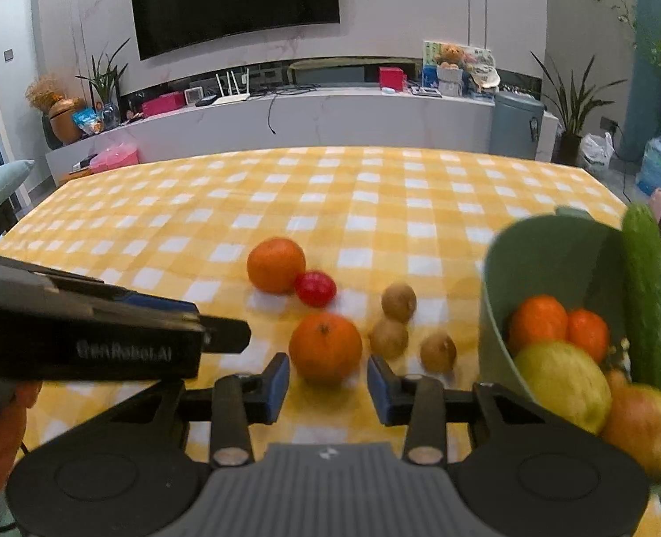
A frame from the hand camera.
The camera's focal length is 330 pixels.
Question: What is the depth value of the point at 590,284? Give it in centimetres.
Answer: 20.3 cm

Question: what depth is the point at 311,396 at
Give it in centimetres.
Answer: 19.1 cm

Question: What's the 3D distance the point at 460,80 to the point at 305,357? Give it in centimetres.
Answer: 182.7 cm

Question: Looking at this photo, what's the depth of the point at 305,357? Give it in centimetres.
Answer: 18.7 cm

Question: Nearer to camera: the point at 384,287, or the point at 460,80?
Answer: the point at 384,287

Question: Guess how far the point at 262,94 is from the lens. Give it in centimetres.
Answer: 162.4 cm

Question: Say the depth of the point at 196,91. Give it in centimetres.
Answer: 173.0 cm

